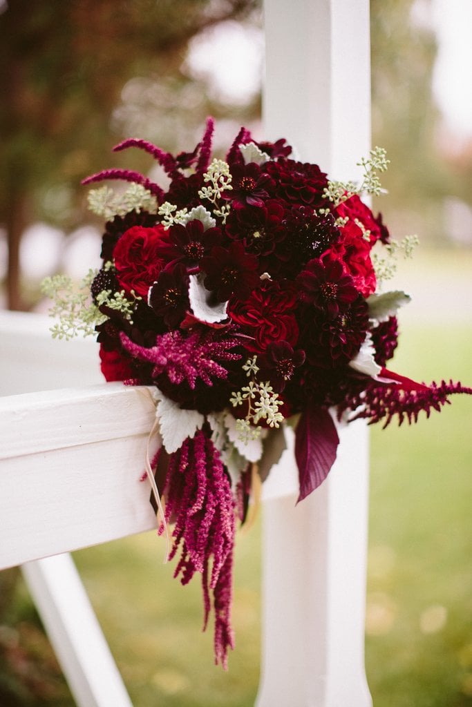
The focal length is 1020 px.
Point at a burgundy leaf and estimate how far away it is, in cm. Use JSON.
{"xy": [314, 448], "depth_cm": 94.8}
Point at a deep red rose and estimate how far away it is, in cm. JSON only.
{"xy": [356, 257], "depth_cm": 95.3}
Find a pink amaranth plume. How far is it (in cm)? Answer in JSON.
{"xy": [204, 529], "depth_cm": 91.9}
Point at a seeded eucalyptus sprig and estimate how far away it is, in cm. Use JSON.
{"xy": [367, 180], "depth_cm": 96.6}
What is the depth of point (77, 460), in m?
0.905
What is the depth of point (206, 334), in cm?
90.3
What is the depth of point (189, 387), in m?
0.908
